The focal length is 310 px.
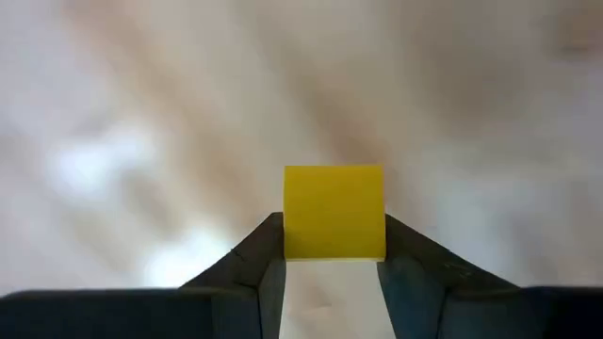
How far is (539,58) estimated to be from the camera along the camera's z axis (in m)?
0.10

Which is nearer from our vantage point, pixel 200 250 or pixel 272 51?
pixel 272 51

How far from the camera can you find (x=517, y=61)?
0.10 meters

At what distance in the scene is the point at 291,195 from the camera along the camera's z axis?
0.09 m

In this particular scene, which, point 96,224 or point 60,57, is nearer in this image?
point 60,57

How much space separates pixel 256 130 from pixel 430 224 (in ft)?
0.30

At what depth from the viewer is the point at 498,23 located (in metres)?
0.10

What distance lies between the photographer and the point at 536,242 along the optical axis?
133 mm

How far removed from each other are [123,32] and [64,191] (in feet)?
0.38

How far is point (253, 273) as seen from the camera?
0.06 meters

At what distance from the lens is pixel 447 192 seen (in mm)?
132

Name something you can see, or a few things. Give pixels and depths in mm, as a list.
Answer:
- yellow block [334,212]: 88 mm

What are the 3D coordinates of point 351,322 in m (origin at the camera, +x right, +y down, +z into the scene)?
(0.029, 0.090, 0.183)

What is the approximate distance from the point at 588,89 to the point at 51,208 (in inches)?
11.27

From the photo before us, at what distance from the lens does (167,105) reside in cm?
14.4

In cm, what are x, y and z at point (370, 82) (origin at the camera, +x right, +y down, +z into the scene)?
(2.6, -3.5, 11.9)

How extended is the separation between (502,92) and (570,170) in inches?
1.66

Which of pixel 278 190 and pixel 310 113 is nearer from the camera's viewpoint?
pixel 310 113
